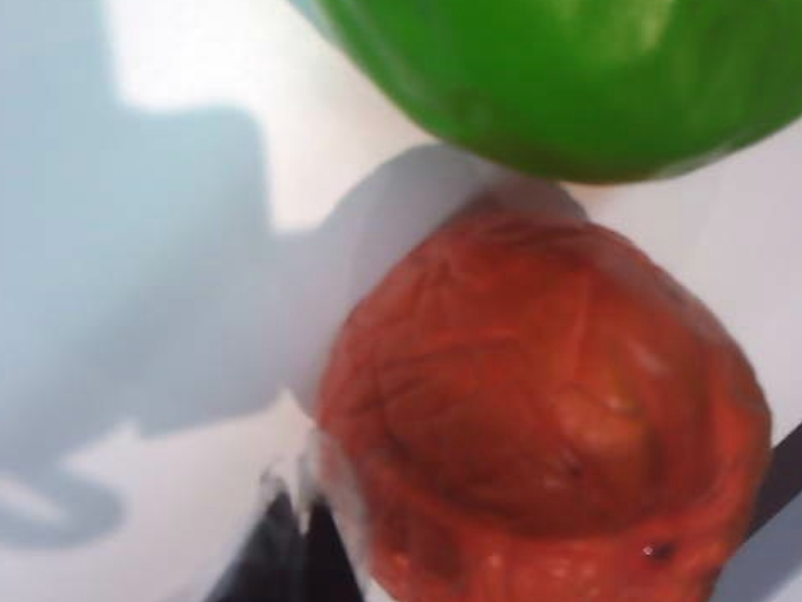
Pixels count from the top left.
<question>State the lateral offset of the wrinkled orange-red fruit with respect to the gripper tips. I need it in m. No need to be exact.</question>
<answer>0.03 m right</answer>
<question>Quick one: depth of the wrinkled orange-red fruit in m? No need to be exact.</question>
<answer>0.11 m</answer>
